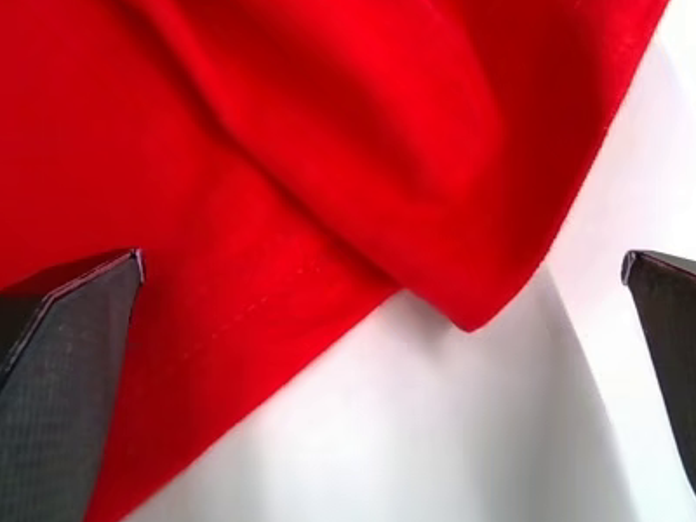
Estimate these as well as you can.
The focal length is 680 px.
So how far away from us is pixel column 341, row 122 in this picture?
11.0 cm.
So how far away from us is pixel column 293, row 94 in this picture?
11.1 cm.
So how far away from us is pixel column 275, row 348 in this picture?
10.6 cm.
